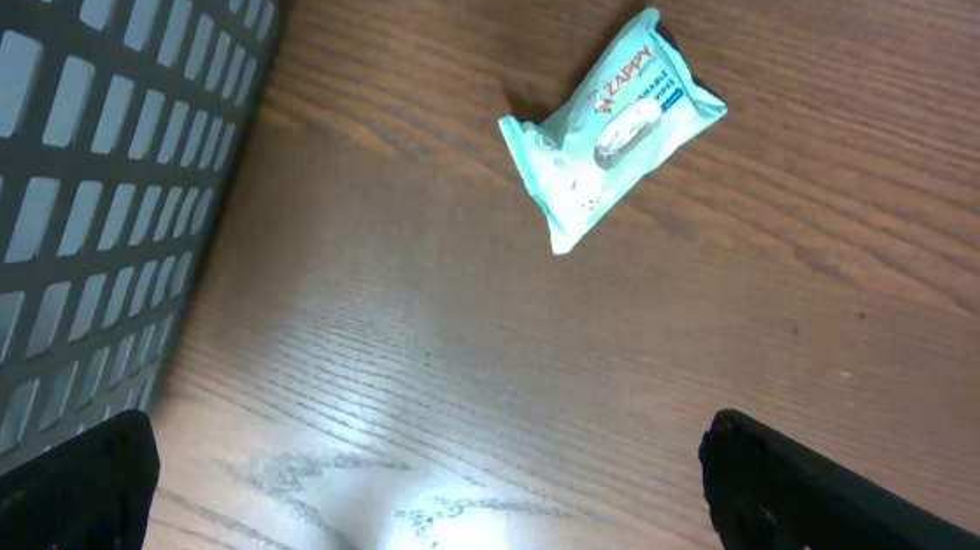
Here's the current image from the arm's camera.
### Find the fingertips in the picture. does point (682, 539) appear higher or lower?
Point (682, 539) is lower in the picture.

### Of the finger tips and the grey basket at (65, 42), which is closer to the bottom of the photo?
The finger tips are closer to the bottom edge than the grey basket at (65, 42).

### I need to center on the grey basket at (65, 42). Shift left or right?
That's left.

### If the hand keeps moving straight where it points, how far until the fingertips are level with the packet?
About 9.0 inches, forward only.

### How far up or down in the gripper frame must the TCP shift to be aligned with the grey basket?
Looks like 2.1 inches up.

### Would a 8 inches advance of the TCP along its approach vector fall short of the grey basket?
no

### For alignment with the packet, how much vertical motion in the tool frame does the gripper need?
Approximately 0.2 inches up.

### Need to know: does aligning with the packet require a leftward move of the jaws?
no

